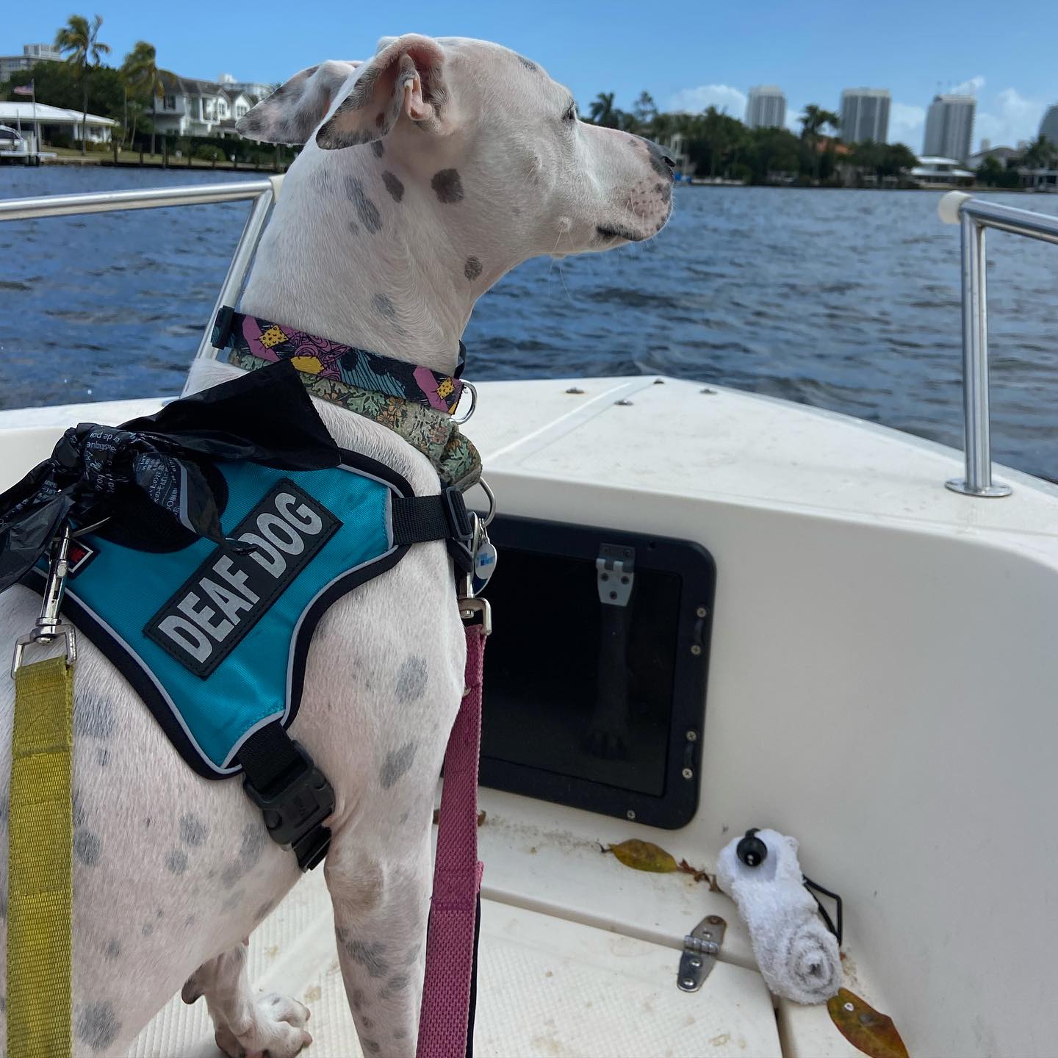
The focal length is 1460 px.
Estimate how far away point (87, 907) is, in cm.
72.5
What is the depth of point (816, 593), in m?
1.13
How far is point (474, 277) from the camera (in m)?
0.89
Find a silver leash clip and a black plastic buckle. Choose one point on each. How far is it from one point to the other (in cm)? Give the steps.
Silver leash clip: at (51, 607), depth: about 71.8 cm
Black plastic buckle: at (297, 810), depth: about 76.8 cm
Gap in the image plane: about 15.7 cm
Depth gap = 76.8 - 71.8 = 5.0 cm
Straight-line distance = sqrt(gap in the image plane^2 + depth gap^2) = sqrt(15.7^2 + 5.0^2) = 16.5 cm
